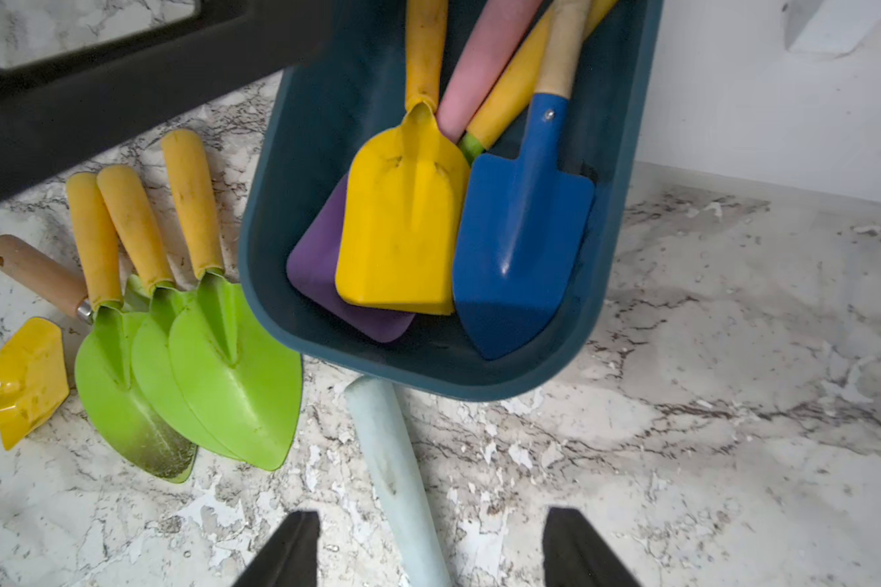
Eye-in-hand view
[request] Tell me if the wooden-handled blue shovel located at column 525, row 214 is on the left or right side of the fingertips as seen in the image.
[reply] Right
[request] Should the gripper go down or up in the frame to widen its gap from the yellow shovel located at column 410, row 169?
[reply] Down
